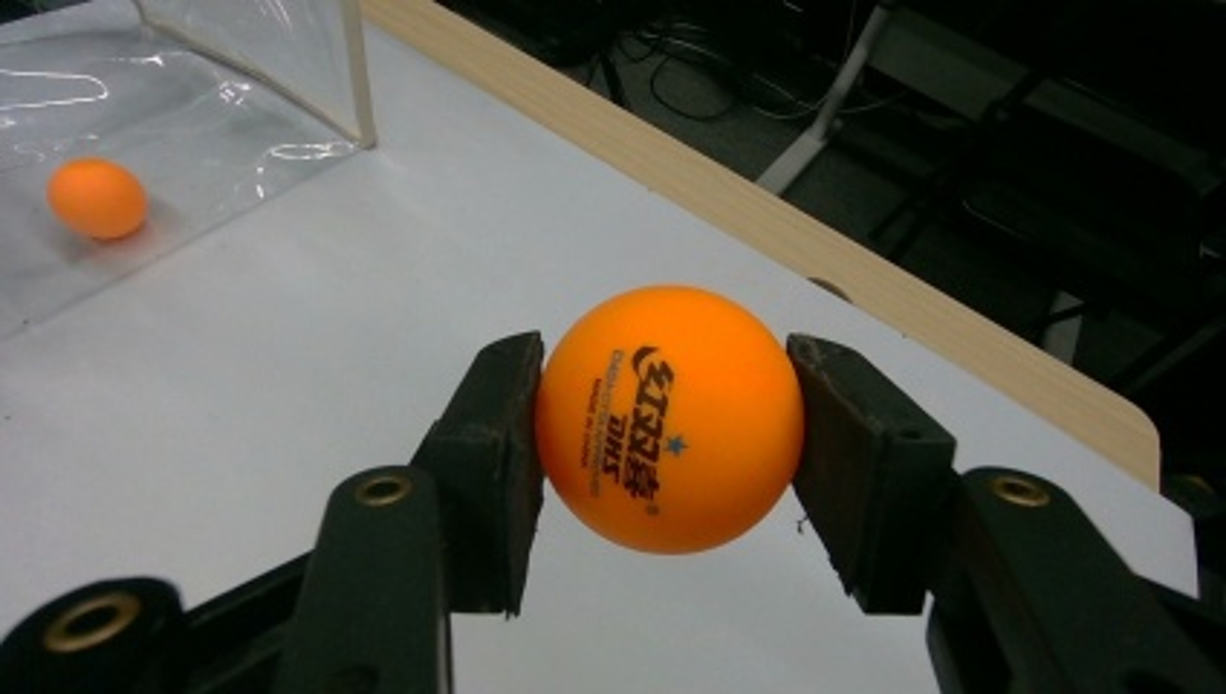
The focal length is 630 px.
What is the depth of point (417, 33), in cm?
54.5
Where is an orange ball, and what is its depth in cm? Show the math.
Position in the image: (96, 192)
Endpoints: (96, 160), (96, 238)
Apparent size = 238 - 160 = 78 px
True size ≈ 3.9 cm
Depth = focal length × true size / apparent size = 630 × 3.9 / 78 = 31.5 cm
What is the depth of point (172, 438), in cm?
28.4
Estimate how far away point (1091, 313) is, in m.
1.500
